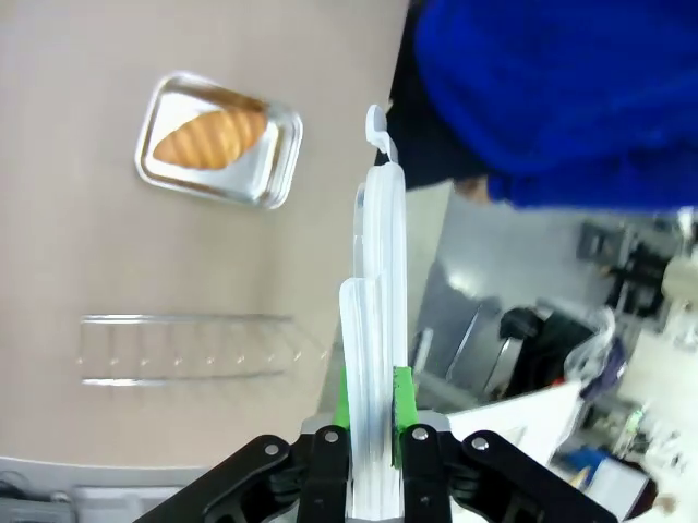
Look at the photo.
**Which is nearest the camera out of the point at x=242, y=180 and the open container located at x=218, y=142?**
The open container located at x=218, y=142.

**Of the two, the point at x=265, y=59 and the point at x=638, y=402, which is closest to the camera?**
The point at x=265, y=59.

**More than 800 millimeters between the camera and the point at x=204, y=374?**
No.

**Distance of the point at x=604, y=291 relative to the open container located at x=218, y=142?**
4271 millimeters.

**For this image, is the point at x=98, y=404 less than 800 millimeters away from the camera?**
Yes.

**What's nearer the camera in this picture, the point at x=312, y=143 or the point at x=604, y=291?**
The point at x=312, y=143.

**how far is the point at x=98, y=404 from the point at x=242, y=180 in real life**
358 millimeters.

